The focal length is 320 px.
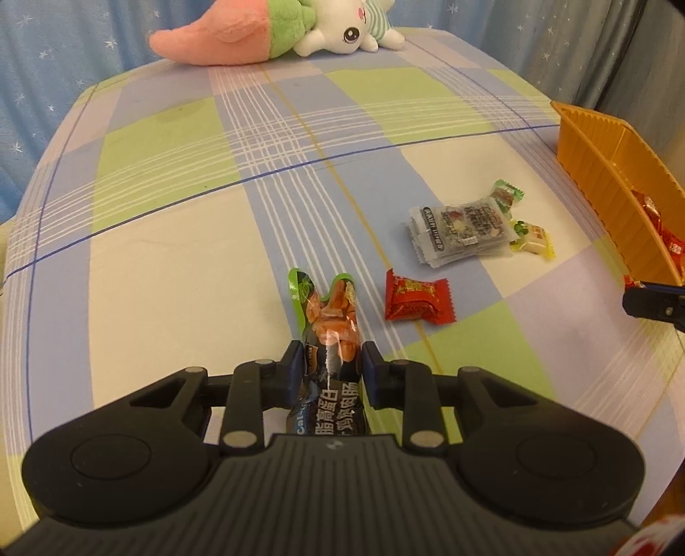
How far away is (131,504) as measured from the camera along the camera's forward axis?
0.118 feet

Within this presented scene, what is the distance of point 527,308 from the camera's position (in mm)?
205

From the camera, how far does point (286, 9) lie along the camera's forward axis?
1.026 feet

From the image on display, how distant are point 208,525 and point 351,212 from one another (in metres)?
0.23

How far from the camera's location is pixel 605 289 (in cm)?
21.5

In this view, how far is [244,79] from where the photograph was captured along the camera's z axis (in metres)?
0.36

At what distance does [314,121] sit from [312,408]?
277 mm

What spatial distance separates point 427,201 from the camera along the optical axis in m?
0.25

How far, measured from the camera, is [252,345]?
0.19 m

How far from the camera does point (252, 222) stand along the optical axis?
0.769 ft

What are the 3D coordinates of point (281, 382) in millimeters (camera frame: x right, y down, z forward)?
(-17, 36, 100)

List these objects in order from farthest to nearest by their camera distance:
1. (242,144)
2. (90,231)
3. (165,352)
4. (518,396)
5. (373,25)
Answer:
(373,25)
(242,144)
(90,231)
(165,352)
(518,396)

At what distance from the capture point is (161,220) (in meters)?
0.23

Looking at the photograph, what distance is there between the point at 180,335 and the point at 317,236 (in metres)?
0.12

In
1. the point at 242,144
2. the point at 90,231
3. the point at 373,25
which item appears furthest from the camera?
the point at 373,25

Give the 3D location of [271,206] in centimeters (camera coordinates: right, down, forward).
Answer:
(-4.9, -5.1, 24.4)

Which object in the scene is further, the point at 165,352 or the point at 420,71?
the point at 420,71

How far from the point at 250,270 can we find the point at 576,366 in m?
0.25

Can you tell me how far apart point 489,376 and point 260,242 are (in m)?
0.18

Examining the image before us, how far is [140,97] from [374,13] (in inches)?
14.94

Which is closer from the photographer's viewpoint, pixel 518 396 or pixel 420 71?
pixel 518 396

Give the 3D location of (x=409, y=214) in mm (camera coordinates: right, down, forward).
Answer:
(59, -44, 244)
